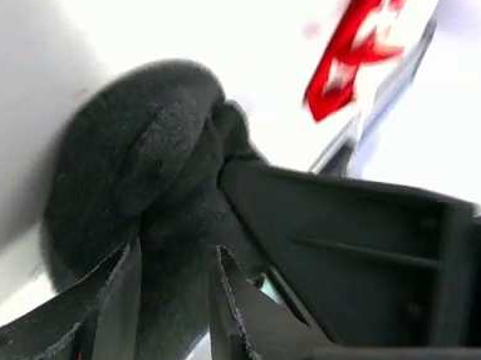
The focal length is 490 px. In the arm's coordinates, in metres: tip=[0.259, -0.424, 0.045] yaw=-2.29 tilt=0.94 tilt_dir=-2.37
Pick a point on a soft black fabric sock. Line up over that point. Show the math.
Soft black fabric sock: at (147, 147)
Where the gripper would land: (132, 225)
Error right in the picture ≈ 0.012 m
Error up in the picture ≈ 0.025 m
Picture right, in the arm's axes = (cos(yaw), sin(yaw)) = (cos(-2.29), sin(-2.29)) = (-0.659, -0.752)
Picture up, in the arm's axes = (-sin(yaw), cos(yaw)) = (0.752, -0.659)
Move = error right × picture right + error up × picture up = 0.012 × (-0.659, -0.752) + 0.025 × (0.752, -0.659) = (0.011, -0.025) m
Target = tip + move = (0.259, -0.424) + (0.011, -0.025) = (0.270, -0.449) m
Distance to move = √(0.011² + (-0.025)²) = 0.027 m
Lined up before moving (within 0.02 m)? 0.027 ≥ 0.02, so no
